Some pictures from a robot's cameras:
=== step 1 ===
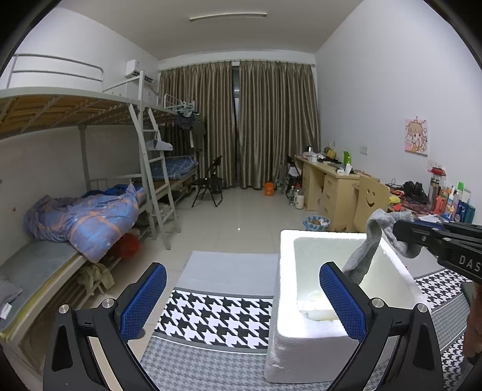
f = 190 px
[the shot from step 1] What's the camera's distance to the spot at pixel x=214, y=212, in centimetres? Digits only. 271
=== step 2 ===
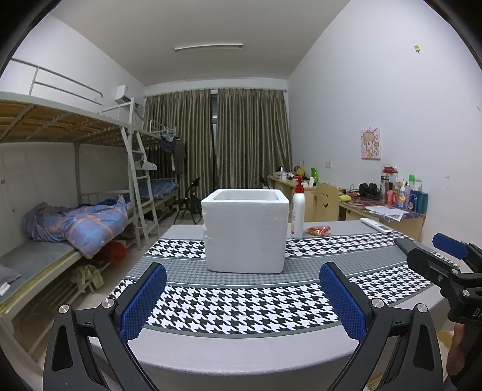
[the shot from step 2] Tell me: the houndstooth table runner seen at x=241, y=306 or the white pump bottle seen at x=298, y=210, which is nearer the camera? houndstooth table runner
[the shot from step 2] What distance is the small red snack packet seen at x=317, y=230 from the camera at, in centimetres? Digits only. 60
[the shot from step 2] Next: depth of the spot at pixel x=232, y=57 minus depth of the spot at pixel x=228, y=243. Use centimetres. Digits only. 231
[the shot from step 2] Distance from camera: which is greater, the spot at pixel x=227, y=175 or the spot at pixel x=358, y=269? spot at pixel x=227, y=175
